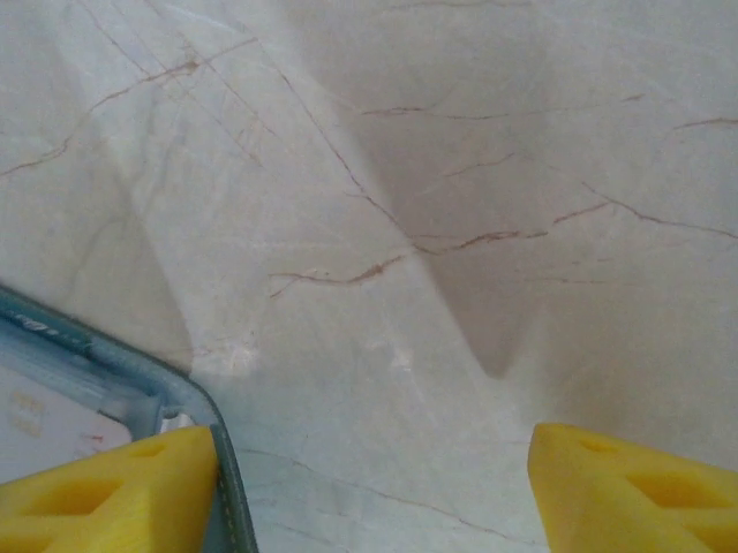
**To remove the white VIP credit card at pixel x=50, y=431 from the shot by discarding one half, right or left, which half goes?**
Left

**Should the gripper head left in the camera's view if it wants to get sideways closer to the white VIP credit card at pixel x=50, y=431?**
Yes

